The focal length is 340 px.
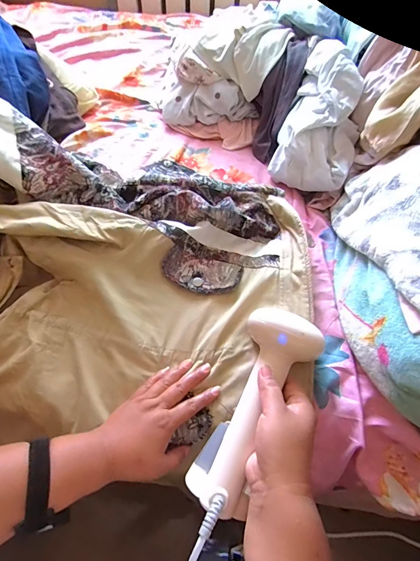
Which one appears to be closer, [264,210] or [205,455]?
[205,455]

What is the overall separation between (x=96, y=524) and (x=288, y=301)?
928 millimetres

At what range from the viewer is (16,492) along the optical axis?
1.050 ft

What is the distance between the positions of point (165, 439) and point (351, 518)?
0.705 metres

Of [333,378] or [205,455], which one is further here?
[333,378]

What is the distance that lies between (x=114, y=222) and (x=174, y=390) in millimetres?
273

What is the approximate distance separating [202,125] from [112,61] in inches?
17.41

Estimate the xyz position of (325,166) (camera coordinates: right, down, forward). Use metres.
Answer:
(0.213, -0.210, 0.622)

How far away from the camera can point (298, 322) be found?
41.0 cm

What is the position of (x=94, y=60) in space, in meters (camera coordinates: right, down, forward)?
(-0.344, -0.652, 1.005)

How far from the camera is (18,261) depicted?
509 millimetres

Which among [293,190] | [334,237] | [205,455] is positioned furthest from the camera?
[293,190]

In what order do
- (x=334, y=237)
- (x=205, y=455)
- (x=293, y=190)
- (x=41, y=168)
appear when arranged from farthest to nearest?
(x=293, y=190)
(x=334, y=237)
(x=41, y=168)
(x=205, y=455)

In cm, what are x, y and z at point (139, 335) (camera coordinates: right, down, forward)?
(-10.4, 8.1, 50.1)

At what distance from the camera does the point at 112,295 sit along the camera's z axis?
20.22 inches

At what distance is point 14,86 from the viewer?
652 mm

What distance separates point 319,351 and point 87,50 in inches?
44.27

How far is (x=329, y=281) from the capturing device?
545mm

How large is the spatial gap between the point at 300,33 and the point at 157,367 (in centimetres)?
82.1

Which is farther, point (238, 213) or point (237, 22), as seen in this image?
point (237, 22)

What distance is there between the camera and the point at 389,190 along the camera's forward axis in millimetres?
503

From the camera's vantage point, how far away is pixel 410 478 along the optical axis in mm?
430

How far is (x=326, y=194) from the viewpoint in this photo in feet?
2.169
